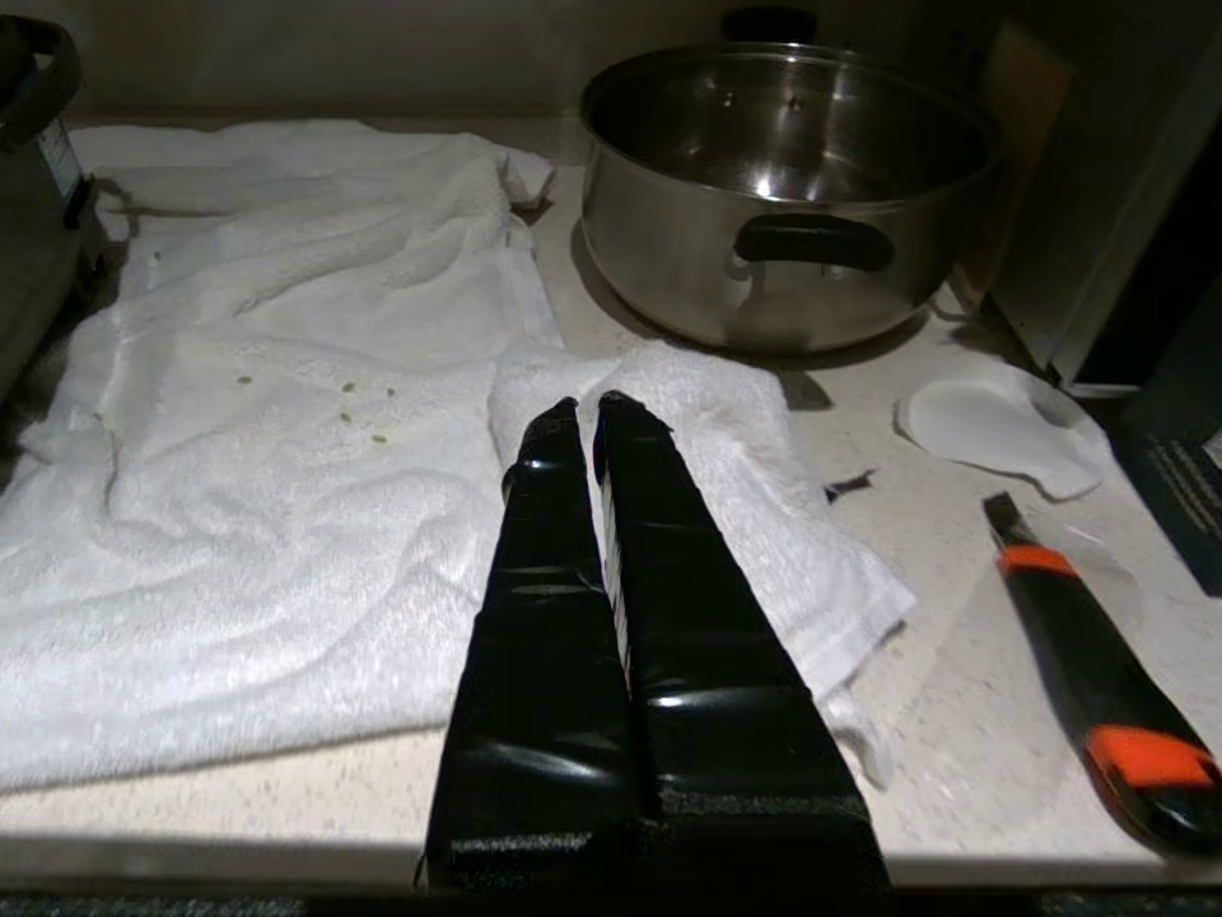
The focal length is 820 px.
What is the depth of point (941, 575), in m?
0.397
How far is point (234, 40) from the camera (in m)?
0.676
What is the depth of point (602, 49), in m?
0.674
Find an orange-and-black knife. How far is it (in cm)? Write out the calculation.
Location: (1111, 689)
Edges: (1058, 718), (1138, 660)
Span in pixels = √((1138 − 1058)² + (718 − 660)²) = 99 px
Physical span ≈ 4.0 cm
Depth = focal length × physical span ÷ span in pixels = 820 × 4.0 ÷ 99 = 33.1 cm
